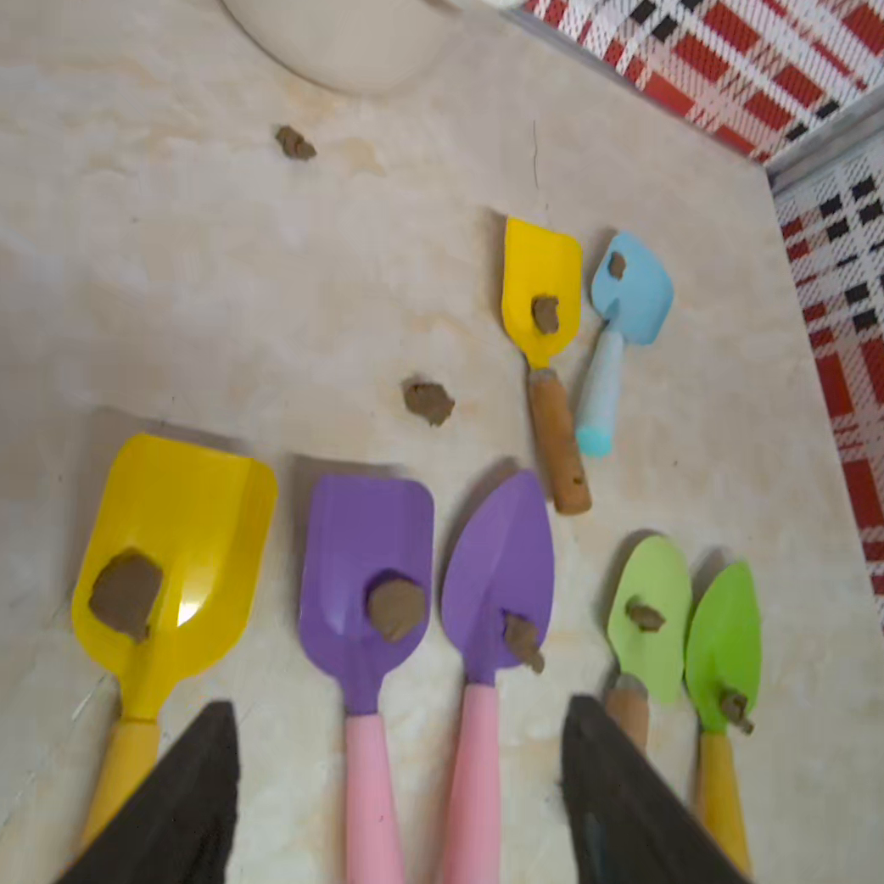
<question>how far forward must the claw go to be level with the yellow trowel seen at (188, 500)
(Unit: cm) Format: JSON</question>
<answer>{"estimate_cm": 14.0}</answer>
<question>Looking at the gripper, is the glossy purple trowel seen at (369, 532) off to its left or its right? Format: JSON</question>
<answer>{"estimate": "left"}</answer>
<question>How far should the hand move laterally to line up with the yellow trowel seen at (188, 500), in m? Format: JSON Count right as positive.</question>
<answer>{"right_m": -0.090}</answer>
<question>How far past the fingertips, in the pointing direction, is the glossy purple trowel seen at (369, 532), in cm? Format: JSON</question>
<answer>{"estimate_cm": 16.5}</answer>
